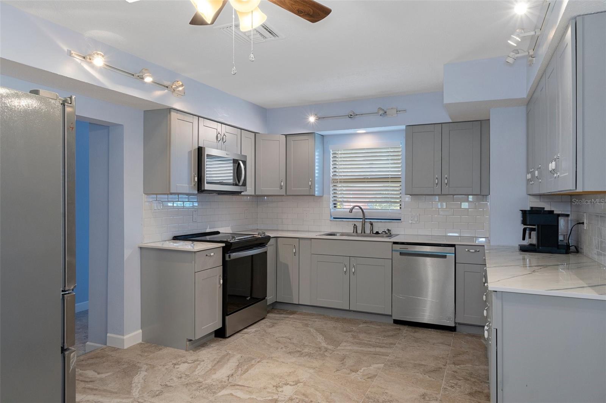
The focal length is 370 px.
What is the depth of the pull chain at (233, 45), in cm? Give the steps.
Opposite edges: (234, 9), (233, 75)
Actual span ≈ 26.8 cm
Apparent span = sqrt((234 - 233)^2 + (75 - 9)^2) = 66 px
Depth = focal length * actual span / apparent span = 370 * 26.8 / 66 = 150.2 cm
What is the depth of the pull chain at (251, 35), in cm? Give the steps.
Opposite edges: (252, 10), (252, 61)
Actual span ≈ 19.9 cm
Apparent span = 61 - 10 = 51 px
Depth = focal length * actual span / apparent span = 370 * 19.9 / 51 = 144.4 cm
